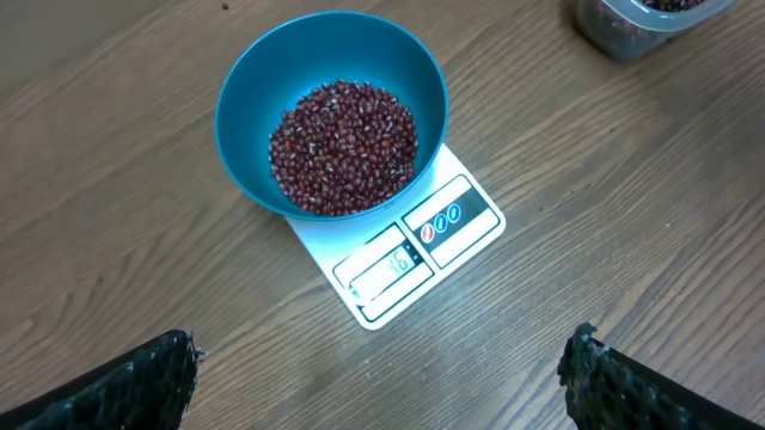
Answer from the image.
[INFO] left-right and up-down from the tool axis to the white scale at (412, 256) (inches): right: 1, down: 4
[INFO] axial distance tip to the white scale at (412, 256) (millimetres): 210
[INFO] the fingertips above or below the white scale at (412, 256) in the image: below
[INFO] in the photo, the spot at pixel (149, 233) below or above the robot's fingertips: above
